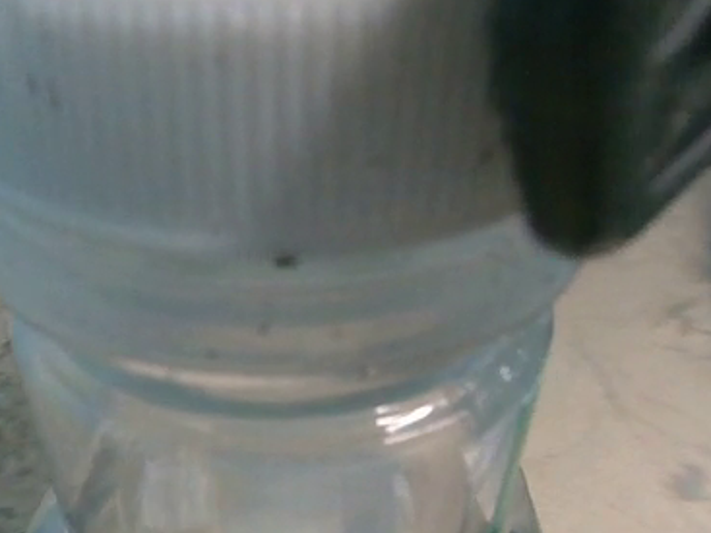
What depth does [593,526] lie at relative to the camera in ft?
1.096

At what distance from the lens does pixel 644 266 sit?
500 millimetres

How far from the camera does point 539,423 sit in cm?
38.4

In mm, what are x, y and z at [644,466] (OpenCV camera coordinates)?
(133, 93, 362)

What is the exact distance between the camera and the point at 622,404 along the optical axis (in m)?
0.396

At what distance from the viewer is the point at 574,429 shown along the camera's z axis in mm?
381

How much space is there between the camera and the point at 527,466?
36.1 cm

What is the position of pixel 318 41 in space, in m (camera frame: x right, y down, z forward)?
(-0.002, -0.013, 0.046)

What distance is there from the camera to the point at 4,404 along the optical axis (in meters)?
0.386

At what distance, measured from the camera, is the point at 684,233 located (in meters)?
0.531
